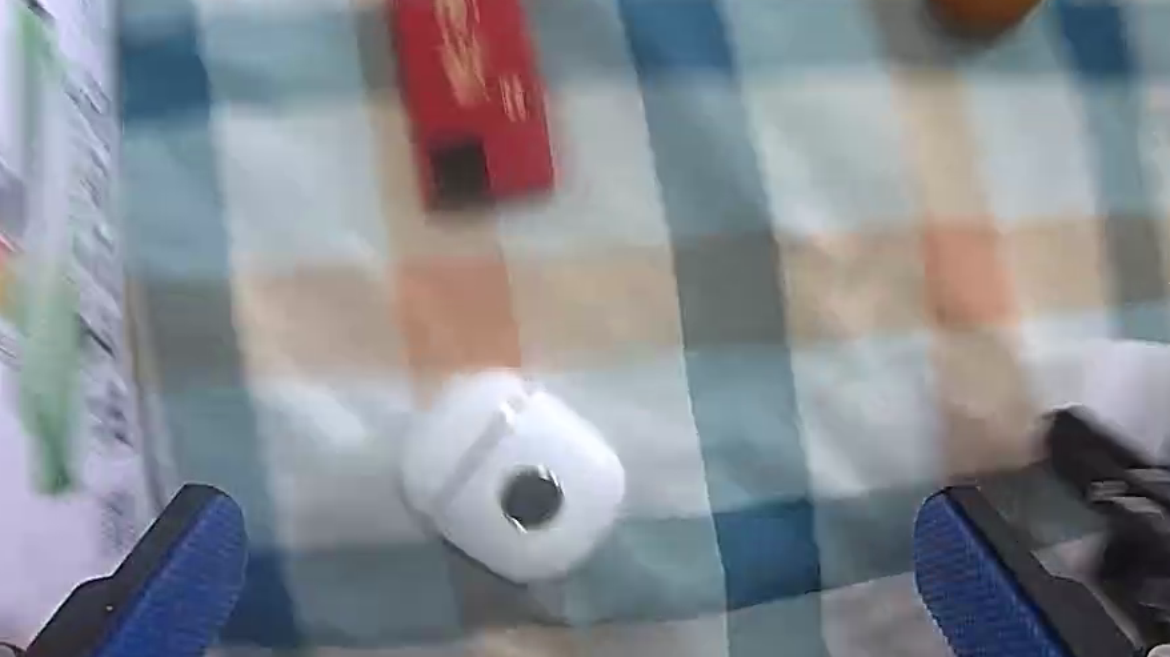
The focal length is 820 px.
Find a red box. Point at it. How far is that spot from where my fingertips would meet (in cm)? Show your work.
Where the fingertips would meet: pixel (568, 463), depth ~ 13.1 cm
Red box: pixel (463, 45), depth ~ 20.2 cm
Ahead = object depth - fingertip depth = 20.2 - 13.1 = 7.1 cm
Right of the fingertips ~ -2.7 cm
Down from the fingertips ~ -8.6 cm
Distance = sqrt(ahead**2 + right**2 + down**2) = sqrt(7.1**2 + (-2.7)**2 + (-8.6)**2) = 11.5 cm
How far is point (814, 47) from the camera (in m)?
0.212
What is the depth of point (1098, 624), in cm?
6.8
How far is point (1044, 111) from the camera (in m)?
0.217
